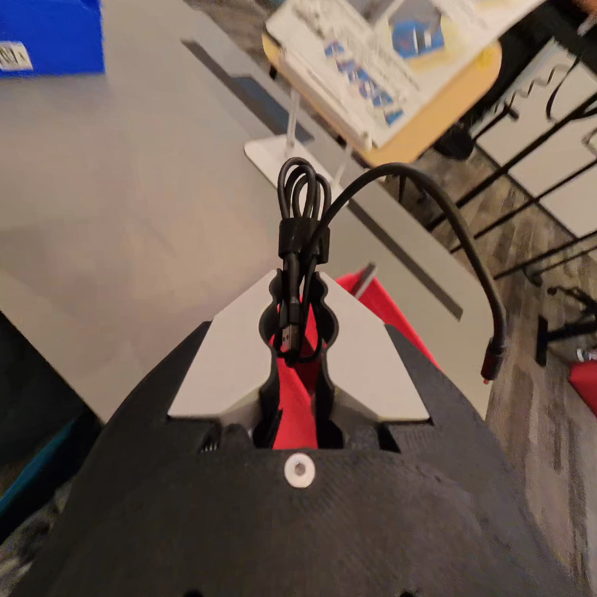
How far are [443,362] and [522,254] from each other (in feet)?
10.020

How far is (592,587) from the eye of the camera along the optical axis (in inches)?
48.45

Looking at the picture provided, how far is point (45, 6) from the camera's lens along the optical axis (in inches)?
13.85

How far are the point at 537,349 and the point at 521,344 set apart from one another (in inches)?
7.68

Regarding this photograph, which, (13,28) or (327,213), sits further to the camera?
(13,28)

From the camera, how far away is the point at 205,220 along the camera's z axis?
1.369ft

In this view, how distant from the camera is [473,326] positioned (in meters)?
0.586

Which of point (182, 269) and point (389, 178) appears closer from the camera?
point (182, 269)

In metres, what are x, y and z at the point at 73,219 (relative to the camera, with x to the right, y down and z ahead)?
(-0.300, -0.105, 0.333)

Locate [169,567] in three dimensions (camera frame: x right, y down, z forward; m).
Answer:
(-0.020, 0.041, 0.038)

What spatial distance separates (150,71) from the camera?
1.718 feet

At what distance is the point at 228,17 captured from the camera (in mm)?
2291

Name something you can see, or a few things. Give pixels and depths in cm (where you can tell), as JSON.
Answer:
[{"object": "black strap", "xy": [302, 237], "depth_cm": 13.5}, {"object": "bundled black USB cable", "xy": [302, 206]}, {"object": "red container", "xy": [381, 307], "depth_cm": 36.4}, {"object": "small plug", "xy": [492, 362], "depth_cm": 11.2}, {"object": "blue bin", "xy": [48, 35], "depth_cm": 37.8}]

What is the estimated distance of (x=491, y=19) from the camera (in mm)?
369

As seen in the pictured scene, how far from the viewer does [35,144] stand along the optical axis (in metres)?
0.358

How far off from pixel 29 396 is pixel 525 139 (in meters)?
4.863

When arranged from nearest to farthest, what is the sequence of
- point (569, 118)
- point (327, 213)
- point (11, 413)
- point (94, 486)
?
point (94, 486)
point (327, 213)
point (11, 413)
point (569, 118)

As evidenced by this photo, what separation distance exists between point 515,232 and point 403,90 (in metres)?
3.384
